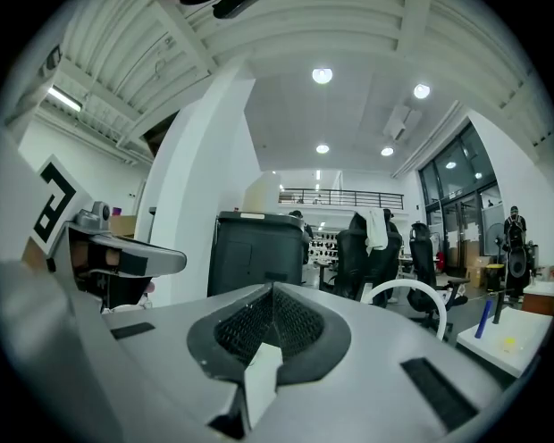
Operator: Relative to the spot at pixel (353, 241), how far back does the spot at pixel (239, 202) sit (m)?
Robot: 1.656m.
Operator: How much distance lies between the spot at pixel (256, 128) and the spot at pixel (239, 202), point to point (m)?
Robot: 3.224m.
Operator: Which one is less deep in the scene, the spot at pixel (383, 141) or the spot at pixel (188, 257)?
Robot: The spot at pixel (188, 257).
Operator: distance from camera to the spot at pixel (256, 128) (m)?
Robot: 4.067m.
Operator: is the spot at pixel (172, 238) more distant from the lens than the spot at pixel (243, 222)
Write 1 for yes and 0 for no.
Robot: 0
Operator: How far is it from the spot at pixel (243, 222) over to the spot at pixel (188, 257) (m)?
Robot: 0.338m.
